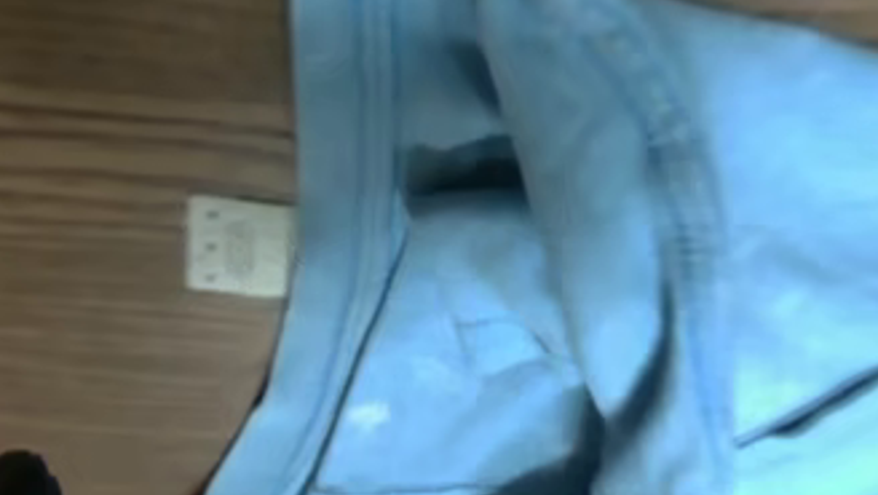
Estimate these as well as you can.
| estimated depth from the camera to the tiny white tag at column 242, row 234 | 20.0 cm |
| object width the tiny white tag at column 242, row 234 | 2.4 cm |
